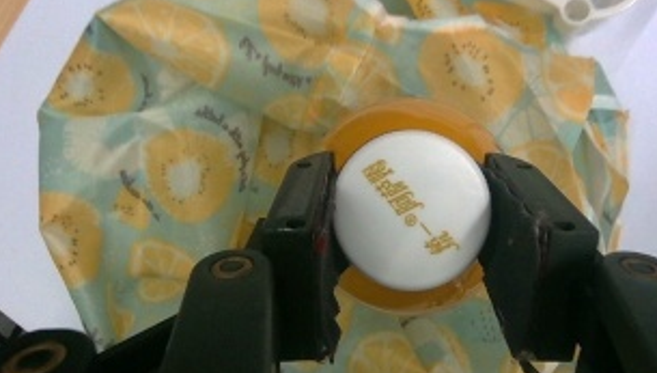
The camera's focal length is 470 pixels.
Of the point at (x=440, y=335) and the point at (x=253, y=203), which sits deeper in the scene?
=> The point at (x=253, y=203)
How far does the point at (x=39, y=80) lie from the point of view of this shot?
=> Roughly 334 millimeters
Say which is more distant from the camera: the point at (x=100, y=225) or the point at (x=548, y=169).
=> The point at (x=100, y=225)
